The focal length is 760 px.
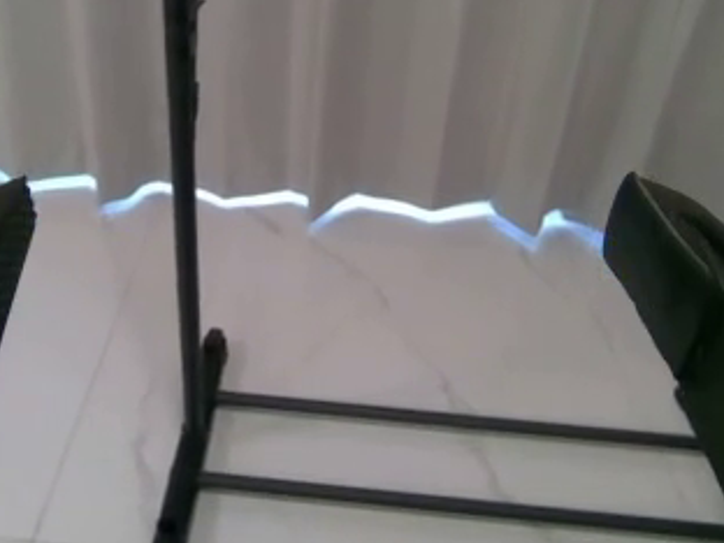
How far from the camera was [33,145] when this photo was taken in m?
1.436

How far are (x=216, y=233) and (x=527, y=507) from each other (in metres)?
0.740

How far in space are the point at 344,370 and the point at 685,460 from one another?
1.564 ft

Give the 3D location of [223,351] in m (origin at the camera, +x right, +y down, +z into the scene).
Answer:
(-0.212, 0.122, 1.144)

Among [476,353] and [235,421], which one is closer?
[235,421]

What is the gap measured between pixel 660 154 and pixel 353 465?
0.875 metres

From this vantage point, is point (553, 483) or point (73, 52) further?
point (73, 52)

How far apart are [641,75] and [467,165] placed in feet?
1.120

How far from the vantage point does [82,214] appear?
1.422 meters

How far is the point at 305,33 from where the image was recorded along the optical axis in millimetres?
1317

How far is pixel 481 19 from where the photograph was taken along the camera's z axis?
1.329 metres

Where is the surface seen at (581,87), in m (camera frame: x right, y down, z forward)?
(0.388, -0.332, 1.390)

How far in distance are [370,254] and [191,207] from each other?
73.6cm

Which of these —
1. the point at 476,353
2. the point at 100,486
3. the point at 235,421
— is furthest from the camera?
the point at 476,353

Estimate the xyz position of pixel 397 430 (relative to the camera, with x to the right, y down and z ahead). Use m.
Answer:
(0.047, 0.220, 1.080)

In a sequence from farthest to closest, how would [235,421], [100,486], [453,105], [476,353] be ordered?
[453,105]
[476,353]
[235,421]
[100,486]

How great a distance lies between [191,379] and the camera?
2.974ft

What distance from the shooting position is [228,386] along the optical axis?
3.634 ft

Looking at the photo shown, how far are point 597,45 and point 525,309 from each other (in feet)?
1.565

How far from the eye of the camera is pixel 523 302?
136.4 cm

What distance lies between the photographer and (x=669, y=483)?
3.483 feet

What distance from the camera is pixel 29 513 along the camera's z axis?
885mm

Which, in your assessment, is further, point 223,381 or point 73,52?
point 73,52
